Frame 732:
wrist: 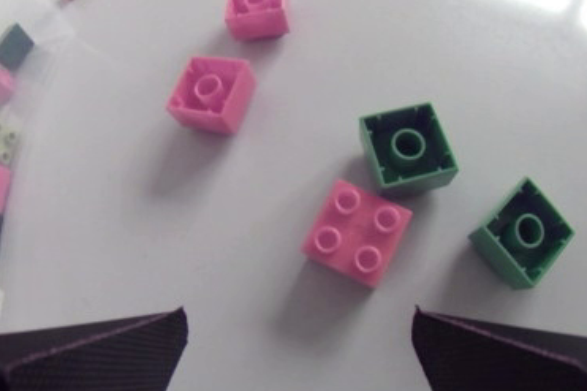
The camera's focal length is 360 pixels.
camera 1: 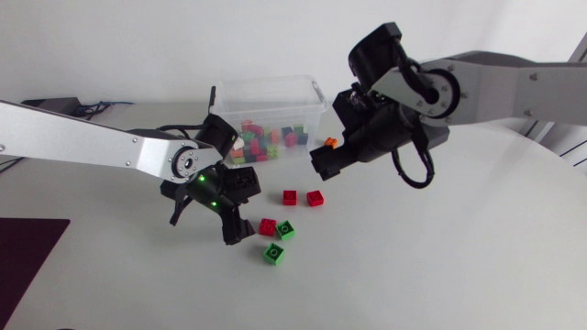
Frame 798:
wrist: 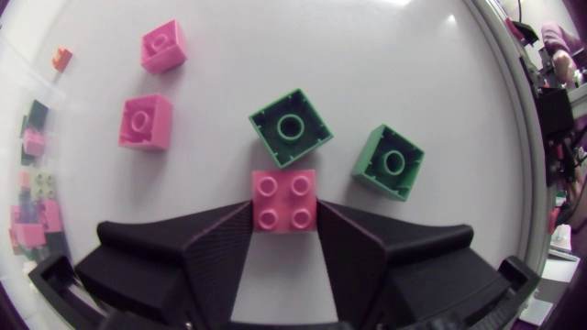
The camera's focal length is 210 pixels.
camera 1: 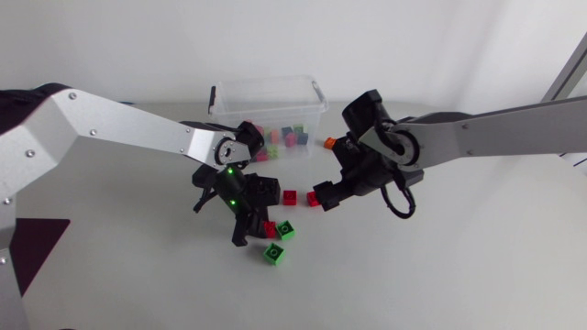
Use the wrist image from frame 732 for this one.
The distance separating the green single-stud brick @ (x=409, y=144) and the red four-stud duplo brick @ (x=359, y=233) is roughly 4.3 cm.
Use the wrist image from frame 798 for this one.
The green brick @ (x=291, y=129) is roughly 3.2 cm across.
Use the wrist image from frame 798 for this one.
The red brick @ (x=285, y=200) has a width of 3.1 cm.
